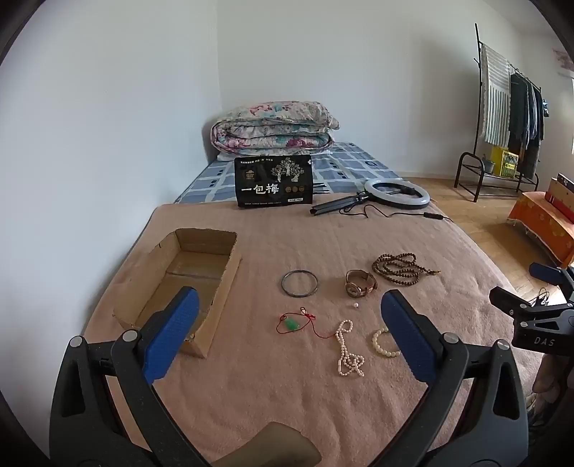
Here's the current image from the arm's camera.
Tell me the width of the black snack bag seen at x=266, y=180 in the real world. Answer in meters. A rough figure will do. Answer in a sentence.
The black snack bag seen at x=266, y=180 measures 0.15m across.
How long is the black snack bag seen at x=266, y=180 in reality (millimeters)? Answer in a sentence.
End to end, the black snack bag seen at x=266, y=180 spans about 234mm.
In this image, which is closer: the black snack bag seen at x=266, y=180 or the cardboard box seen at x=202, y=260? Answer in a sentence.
Between the black snack bag seen at x=266, y=180 and the cardboard box seen at x=202, y=260, the one more in the foreground is the cardboard box.
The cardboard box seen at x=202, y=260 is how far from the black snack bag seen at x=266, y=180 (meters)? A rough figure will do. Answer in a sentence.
The segment joining the black snack bag seen at x=266, y=180 and the cardboard box seen at x=202, y=260 has a length of 0.31m.
